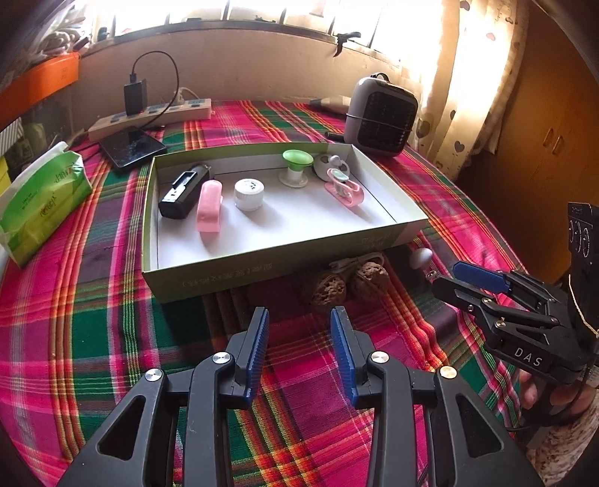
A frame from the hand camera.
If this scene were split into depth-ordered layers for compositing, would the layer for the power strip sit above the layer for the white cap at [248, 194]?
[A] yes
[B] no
B

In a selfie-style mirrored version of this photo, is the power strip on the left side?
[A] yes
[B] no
B

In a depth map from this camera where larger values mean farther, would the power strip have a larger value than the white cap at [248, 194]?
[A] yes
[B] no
A

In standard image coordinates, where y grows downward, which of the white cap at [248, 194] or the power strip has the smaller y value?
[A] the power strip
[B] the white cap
A

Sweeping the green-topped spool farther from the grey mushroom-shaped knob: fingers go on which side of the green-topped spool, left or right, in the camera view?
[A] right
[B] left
A

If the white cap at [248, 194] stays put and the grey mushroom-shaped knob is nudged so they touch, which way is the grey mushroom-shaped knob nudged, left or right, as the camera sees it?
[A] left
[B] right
A

